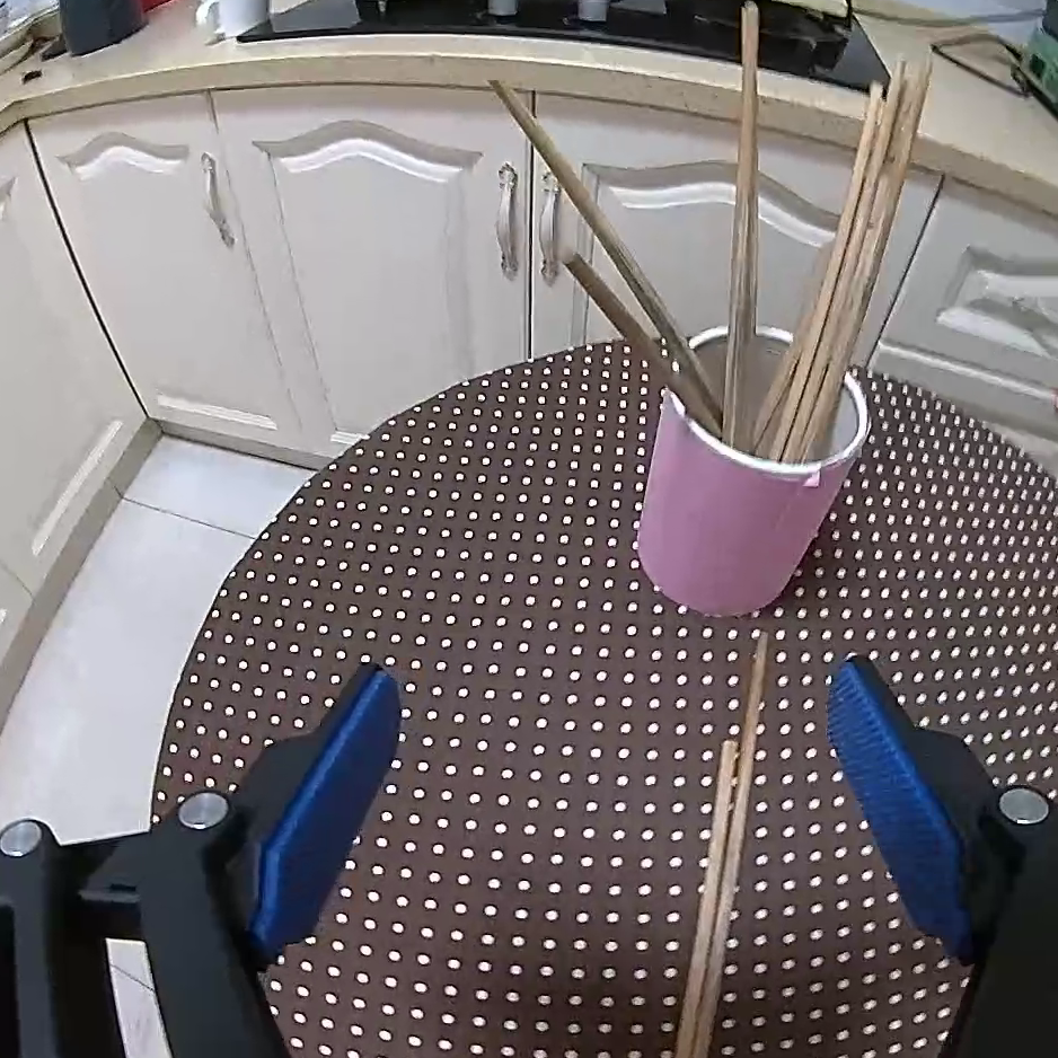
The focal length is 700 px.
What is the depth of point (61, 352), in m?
0.853
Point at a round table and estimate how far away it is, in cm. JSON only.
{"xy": [497, 582], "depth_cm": 31.9}
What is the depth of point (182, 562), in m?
1.039
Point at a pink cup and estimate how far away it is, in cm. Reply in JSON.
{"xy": [746, 492], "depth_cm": 24.7}
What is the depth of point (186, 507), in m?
1.104
